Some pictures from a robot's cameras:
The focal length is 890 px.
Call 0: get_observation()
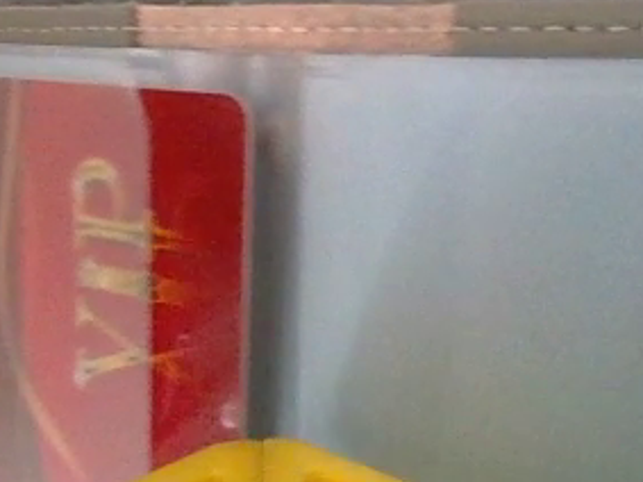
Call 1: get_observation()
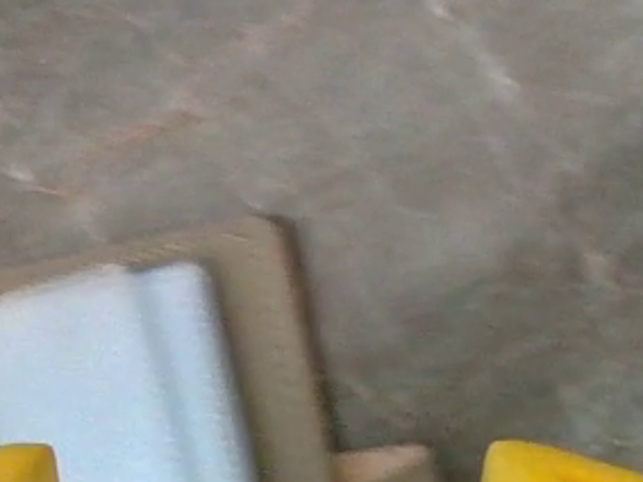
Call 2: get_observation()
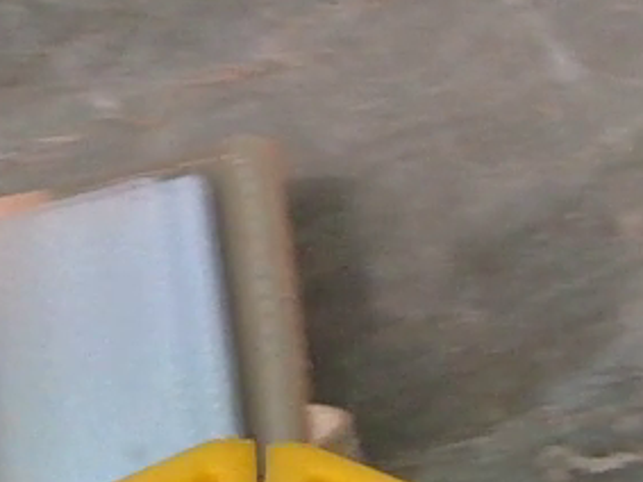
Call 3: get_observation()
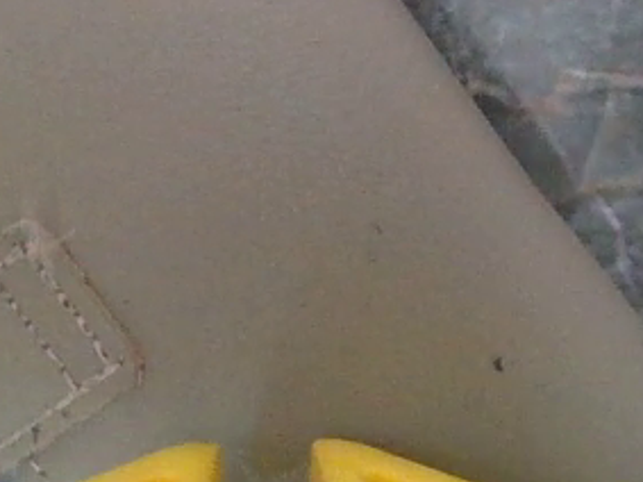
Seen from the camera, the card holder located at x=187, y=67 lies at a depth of 8.9 cm.
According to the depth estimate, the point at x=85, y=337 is 9.9 cm from the camera.
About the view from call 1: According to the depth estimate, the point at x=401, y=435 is 14.4 cm from the camera.
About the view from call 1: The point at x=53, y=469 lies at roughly 9.3 cm from the camera.
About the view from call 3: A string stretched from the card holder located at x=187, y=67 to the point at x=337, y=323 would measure 3.0 cm.
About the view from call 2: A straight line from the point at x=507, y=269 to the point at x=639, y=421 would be 3.3 cm long.
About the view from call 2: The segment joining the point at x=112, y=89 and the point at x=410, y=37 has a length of 6.1 cm.
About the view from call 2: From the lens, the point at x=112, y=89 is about 17.8 cm away.
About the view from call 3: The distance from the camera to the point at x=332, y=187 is 8.8 cm.
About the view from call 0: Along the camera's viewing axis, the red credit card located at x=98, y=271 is 11.0 cm out.
